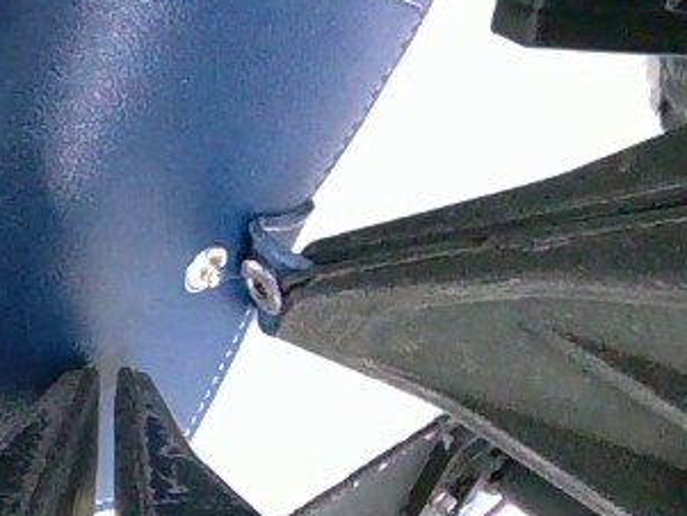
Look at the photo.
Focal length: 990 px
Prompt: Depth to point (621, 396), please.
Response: 152 mm

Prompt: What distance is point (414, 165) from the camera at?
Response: 268 mm

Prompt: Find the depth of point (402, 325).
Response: 147 mm

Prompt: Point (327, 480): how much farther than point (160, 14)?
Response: 256 mm

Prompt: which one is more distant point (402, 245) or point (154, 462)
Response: Point (402, 245)

